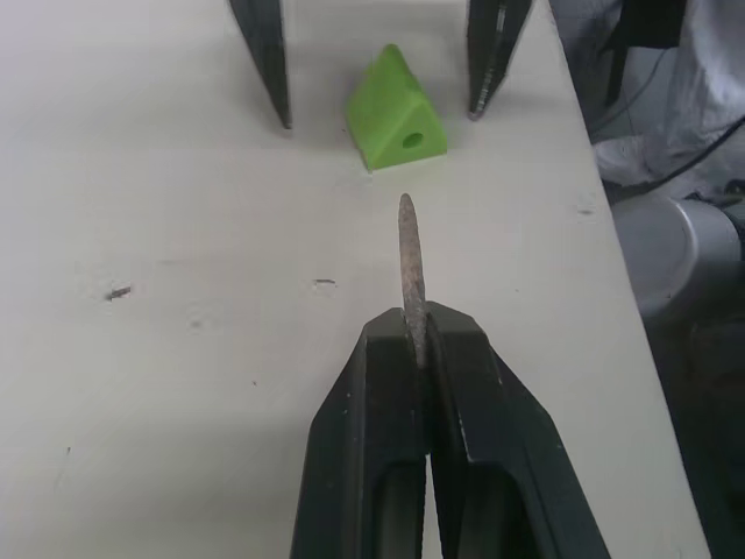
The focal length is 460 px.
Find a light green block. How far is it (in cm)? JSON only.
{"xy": [391, 117], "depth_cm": 15.5}
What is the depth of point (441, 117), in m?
0.179
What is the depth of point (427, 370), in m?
0.078
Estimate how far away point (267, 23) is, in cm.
14.2
